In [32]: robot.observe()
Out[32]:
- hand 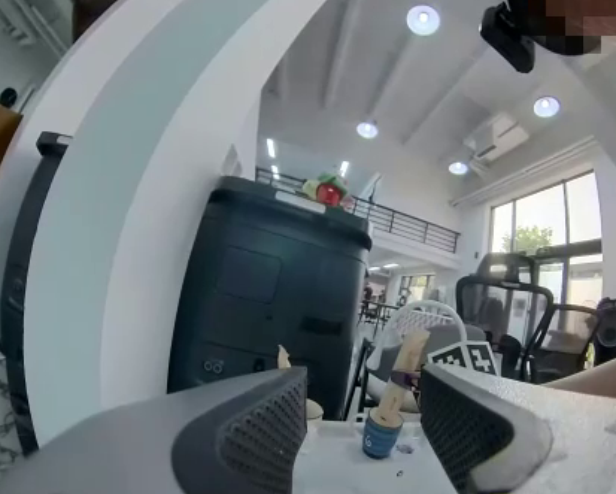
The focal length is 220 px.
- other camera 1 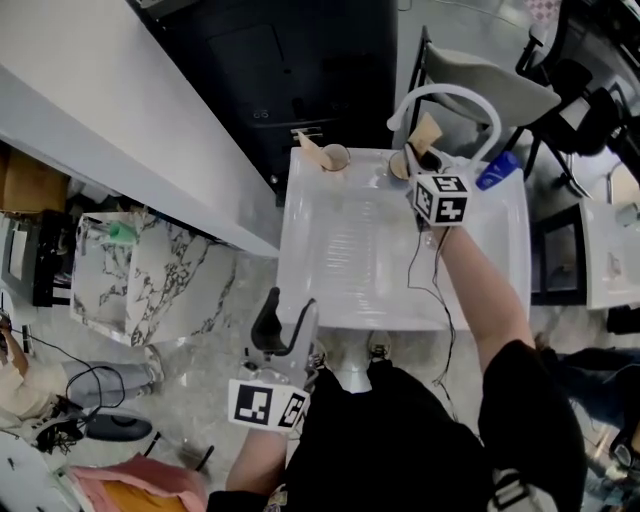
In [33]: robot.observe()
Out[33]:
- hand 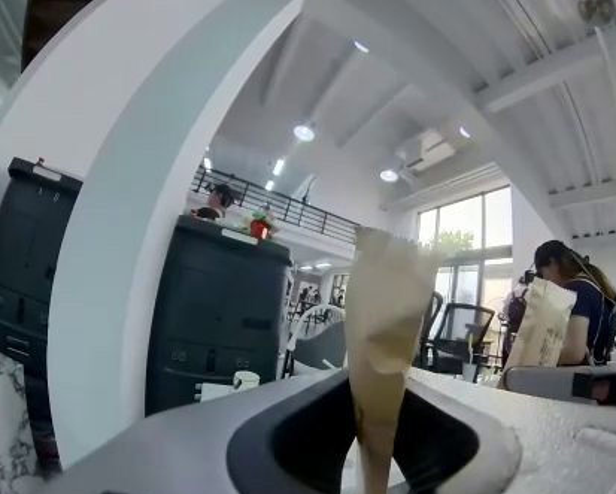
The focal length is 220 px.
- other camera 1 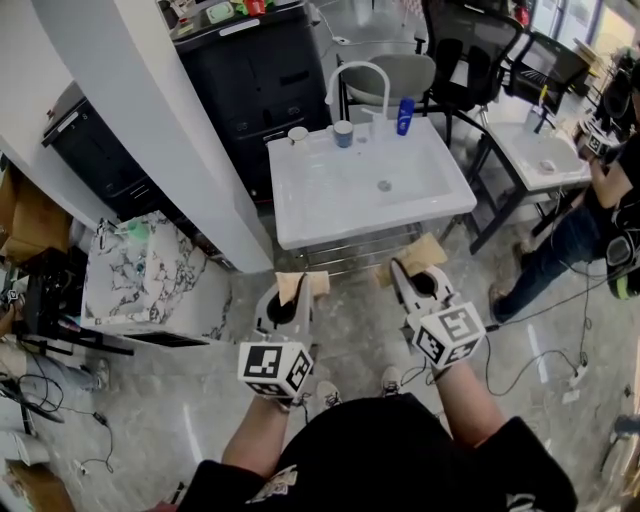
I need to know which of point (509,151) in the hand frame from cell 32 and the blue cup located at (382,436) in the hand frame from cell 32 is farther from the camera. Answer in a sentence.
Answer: When point (509,151) in the hand frame from cell 32 and the blue cup located at (382,436) in the hand frame from cell 32 are compared by camera distance, the farther is point (509,151) in the hand frame from cell 32.
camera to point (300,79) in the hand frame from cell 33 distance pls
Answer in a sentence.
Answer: Looking through the camera, point (300,79) in the hand frame from cell 33 is about 4.95 m away.
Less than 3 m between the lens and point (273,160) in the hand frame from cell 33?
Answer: no
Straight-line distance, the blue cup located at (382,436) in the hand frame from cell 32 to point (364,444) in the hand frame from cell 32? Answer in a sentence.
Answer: A straight line from the blue cup located at (382,436) in the hand frame from cell 32 to point (364,444) in the hand frame from cell 32 would be 0.05 m long.
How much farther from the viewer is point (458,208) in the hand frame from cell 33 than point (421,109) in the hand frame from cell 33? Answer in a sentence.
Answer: The depth of point (458,208) in the hand frame from cell 33 exceeds that of point (421,109) in the hand frame from cell 33 by 0.89 m.
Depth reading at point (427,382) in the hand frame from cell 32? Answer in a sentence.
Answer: The camera depth at point (427,382) in the hand frame from cell 32 is 0.08 m.
